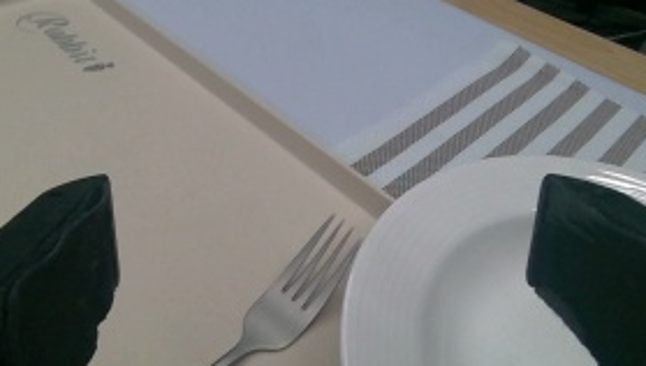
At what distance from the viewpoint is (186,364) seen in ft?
0.639

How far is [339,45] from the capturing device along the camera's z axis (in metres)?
0.374

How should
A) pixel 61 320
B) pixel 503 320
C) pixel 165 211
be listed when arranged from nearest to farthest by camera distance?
pixel 61 320
pixel 503 320
pixel 165 211

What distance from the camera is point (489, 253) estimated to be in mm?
228

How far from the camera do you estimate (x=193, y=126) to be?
0.291 m

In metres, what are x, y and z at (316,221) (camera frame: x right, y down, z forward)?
(-0.004, 0.019, 0.252)

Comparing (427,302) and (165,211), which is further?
(165,211)

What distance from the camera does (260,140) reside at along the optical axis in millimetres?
287

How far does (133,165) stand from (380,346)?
16.3cm

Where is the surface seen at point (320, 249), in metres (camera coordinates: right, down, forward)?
(-0.002, 0.031, 0.240)

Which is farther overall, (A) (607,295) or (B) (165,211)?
(B) (165,211)

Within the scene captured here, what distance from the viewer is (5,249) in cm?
6.3

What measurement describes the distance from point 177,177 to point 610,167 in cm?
21.3

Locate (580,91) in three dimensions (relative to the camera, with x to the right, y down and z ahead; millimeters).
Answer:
(174, -63, 358)

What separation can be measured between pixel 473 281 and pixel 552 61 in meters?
0.234

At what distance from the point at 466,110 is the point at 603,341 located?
264 millimetres

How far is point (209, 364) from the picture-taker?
0.196 m

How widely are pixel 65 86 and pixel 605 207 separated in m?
0.310

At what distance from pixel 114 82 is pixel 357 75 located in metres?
0.162

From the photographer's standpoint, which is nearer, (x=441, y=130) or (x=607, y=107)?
(x=441, y=130)

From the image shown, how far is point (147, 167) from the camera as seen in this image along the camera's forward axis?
0.264 meters

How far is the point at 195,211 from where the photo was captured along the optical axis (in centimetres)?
24.7

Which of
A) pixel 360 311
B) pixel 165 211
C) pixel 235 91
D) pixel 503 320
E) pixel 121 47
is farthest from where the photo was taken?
pixel 121 47
